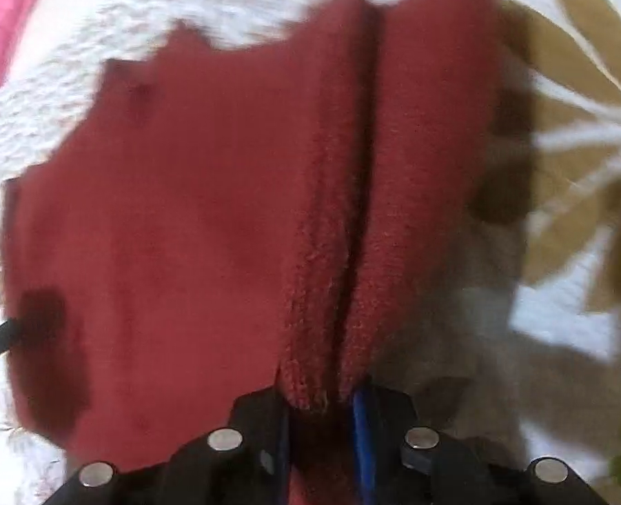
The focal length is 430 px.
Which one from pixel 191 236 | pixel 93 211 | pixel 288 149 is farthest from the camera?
pixel 93 211

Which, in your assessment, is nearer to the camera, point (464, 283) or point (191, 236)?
point (464, 283)

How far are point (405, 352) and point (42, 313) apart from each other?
1.142ft

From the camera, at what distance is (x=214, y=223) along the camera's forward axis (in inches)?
9.69

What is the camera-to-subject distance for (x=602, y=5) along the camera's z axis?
114mm

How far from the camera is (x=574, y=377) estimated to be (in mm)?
139

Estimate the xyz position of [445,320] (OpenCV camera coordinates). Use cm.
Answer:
(5.8, 2.9, 17.4)

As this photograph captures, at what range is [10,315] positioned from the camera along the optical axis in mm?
381

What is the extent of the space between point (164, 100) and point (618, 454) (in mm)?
344

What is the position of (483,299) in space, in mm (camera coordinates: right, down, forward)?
(71, 19, 163)

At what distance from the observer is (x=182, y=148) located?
268 millimetres

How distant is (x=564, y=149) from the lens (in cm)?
13.4

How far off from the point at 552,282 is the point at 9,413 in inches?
22.54

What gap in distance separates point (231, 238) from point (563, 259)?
17.2 centimetres

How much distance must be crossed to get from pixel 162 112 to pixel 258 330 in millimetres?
176

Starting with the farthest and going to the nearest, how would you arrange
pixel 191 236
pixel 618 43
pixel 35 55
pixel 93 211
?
1. pixel 35 55
2. pixel 93 211
3. pixel 191 236
4. pixel 618 43

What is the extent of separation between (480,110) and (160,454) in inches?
11.08

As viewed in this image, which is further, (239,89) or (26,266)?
(26,266)

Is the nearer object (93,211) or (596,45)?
(596,45)

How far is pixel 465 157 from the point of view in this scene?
5.10 inches

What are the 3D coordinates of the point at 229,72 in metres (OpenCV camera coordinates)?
(-0.051, -0.112, 0.244)

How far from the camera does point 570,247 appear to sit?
138 millimetres

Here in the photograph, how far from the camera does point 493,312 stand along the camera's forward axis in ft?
0.529
